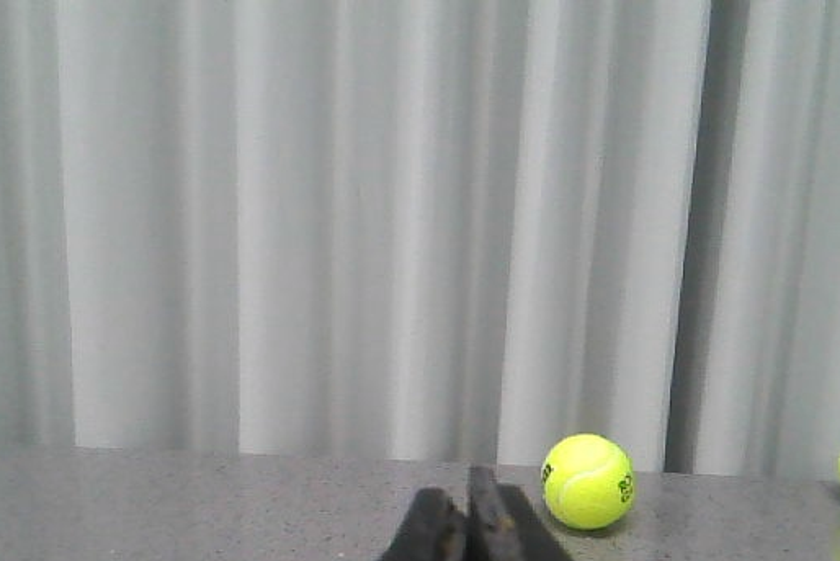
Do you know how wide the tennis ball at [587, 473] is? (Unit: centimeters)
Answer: About 6.5 cm across.
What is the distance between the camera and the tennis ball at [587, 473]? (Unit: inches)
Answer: It's about 22.0 in away.
